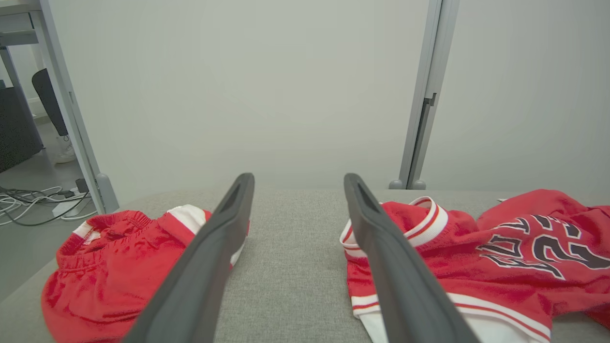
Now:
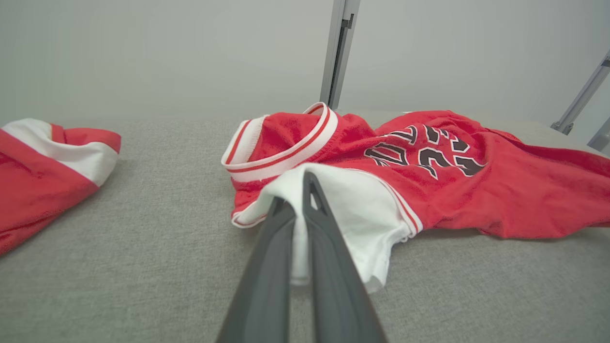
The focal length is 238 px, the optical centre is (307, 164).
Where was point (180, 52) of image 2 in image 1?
[277, 131]
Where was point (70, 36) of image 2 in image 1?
[197, 118]
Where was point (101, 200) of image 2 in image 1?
[233, 278]
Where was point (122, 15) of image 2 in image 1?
[237, 104]
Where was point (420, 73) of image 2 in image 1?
[511, 144]
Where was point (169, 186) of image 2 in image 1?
[285, 270]
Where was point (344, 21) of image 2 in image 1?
[426, 99]
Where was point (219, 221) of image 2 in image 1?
[335, 315]
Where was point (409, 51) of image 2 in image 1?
[496, 123]
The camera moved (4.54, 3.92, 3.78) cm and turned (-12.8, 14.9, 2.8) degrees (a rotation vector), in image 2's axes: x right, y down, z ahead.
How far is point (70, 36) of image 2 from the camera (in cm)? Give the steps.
In image 1: (197, 118)
Lens distortion: too large to triangulate
Depth ~ 50.2 cm
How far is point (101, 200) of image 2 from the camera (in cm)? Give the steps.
In image 1: (233, 278)
Lens distortion: too large to triangulate
Depth ~ 20.6 cm
